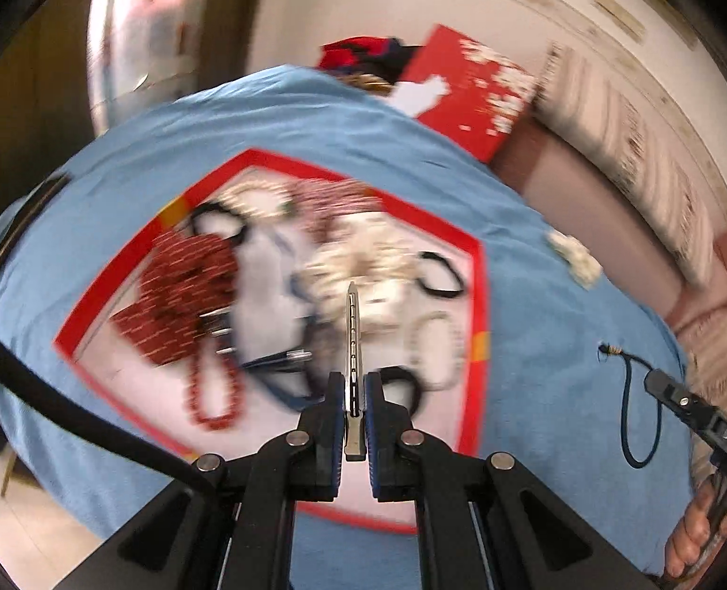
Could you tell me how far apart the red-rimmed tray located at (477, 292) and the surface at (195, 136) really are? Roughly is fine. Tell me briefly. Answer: distance from the red-rimmed tray located at (477, 292) to the surface at (195, 136) is roughly 38 cm
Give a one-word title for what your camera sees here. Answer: Accessories
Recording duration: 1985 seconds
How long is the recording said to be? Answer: 1985 seconds
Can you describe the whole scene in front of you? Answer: A shallow white tray with a red rim lies on a blue cloth, holding scrunchies, dark bands, a red beaded loop and other small items. A thin metal piece is held upright between my dark gripper jaws in front of it. Around the tray are a red and white patterned item, a striped cushion-like object, and a second gripper at the right holding a dark loop near a person's fingers.
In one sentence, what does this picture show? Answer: It shows my dark gripper holding a slim metal piece in front of a red-rimmed tray of scrunchies, bands and other small accessories on a blue cloth.
